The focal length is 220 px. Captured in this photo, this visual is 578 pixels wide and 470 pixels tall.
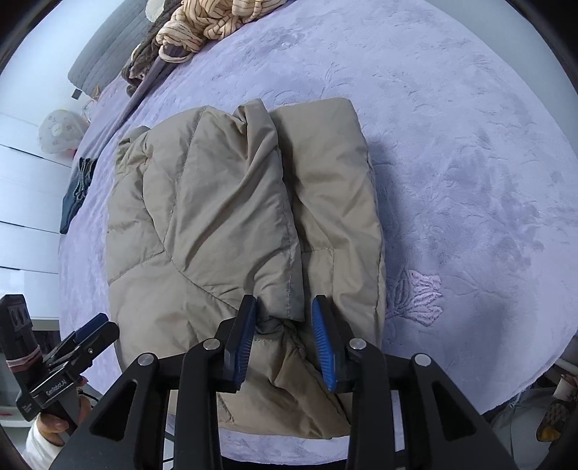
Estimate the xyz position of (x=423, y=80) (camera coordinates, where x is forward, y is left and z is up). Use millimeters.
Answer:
(167, -165, 195)

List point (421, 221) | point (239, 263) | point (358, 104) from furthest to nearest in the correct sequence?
point (358, 104) > point (421, 221) > point (239, 263)

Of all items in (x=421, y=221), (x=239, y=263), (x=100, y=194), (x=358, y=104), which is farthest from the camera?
(x=100, y=194)

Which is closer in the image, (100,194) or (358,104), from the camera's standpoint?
(358,104)

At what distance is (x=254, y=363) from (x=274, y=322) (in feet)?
0.09

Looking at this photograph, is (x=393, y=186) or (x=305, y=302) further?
(x=393, y=186)

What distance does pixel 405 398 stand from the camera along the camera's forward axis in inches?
2.27

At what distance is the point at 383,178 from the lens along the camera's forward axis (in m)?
0.18

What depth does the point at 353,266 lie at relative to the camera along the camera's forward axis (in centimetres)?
11.8

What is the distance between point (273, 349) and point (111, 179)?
64.6 cm

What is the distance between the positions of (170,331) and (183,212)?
87 millimetres

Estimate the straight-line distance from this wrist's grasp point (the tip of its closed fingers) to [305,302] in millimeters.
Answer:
14

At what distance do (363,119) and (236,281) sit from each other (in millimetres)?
204

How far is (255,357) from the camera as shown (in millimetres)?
120

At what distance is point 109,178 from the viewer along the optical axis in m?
0.49

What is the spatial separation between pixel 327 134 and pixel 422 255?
12.1 centimetres

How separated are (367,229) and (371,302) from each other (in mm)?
41

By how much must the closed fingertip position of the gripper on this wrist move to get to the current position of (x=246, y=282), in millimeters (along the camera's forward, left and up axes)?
(2, 23, 15)

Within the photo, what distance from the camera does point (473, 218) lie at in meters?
0.14

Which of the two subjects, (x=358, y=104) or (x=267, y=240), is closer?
(x=267, y=240)

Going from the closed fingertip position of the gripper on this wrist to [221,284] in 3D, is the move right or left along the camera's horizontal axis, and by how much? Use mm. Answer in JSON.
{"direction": "left", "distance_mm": 39}

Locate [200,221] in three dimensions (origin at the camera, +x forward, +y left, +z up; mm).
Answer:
(140, 55, 17)

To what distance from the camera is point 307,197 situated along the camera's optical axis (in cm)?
14.3

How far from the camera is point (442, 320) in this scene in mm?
140

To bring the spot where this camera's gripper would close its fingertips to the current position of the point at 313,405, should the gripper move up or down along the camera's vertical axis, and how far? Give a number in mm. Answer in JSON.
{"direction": "down", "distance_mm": 56}

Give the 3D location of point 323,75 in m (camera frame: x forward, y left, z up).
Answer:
(0.227, -0.053, 0.225)

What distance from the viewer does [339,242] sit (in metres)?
0.13
